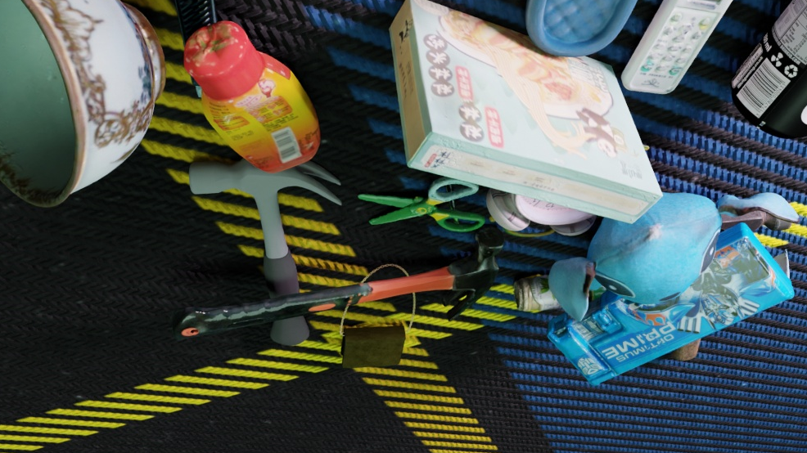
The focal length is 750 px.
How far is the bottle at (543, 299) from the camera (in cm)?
85.7
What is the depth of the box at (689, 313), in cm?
82.4
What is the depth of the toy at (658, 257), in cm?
71.0
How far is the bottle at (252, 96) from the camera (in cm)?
56.2
